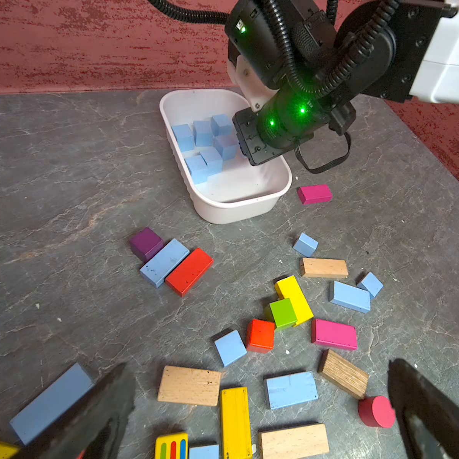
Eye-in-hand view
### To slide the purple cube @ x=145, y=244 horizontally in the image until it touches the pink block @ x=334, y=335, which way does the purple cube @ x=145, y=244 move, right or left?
right

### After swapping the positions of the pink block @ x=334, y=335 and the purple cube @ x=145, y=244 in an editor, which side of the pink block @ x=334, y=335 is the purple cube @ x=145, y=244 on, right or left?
right

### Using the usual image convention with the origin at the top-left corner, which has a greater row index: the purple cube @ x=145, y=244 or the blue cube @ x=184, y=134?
the purple cube

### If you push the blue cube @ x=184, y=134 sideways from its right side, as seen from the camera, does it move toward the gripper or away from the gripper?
away from the gripper

